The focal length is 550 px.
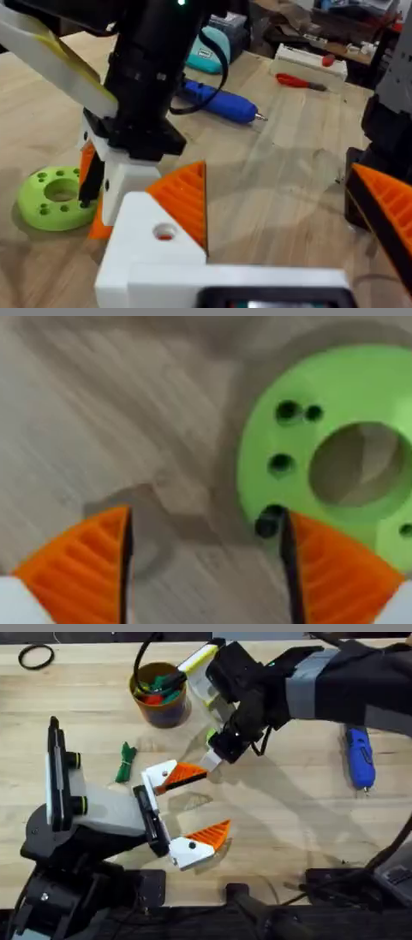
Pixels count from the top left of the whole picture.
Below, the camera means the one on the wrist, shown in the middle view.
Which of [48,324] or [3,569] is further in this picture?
[3,569]

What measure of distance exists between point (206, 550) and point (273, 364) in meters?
0.079

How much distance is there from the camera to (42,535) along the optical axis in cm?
22.9

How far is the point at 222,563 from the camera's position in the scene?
228 millimetres

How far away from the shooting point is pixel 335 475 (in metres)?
0.215

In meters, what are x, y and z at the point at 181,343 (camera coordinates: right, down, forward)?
(-0.009, -0.047, 0.208)

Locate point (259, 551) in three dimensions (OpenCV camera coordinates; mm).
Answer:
(22, 34, 226)

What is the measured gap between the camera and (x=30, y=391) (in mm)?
215

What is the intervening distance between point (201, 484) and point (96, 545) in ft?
0.192

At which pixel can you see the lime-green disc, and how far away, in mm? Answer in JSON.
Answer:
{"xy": [362, 454], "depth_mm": 213}

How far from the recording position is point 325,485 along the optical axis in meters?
0.216

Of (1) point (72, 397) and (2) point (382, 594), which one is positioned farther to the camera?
(1) point (72, 397)

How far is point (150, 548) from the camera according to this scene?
228 mm

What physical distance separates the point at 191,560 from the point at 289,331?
9.9 centimetres

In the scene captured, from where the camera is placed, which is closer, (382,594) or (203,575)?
(382,594)

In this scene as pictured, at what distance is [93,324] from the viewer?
0.208 m

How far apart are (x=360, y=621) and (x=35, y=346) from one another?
15.2 centimetres

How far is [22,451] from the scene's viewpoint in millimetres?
221
